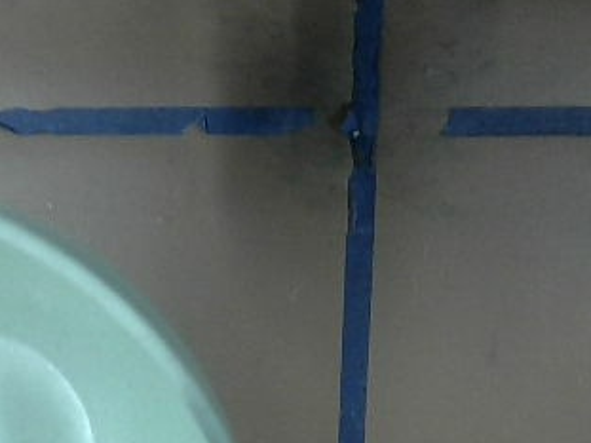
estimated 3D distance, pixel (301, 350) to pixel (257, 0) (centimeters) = 12.9
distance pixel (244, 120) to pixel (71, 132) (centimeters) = 6.3
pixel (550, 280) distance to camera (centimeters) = 33.2
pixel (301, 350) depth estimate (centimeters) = 33.6
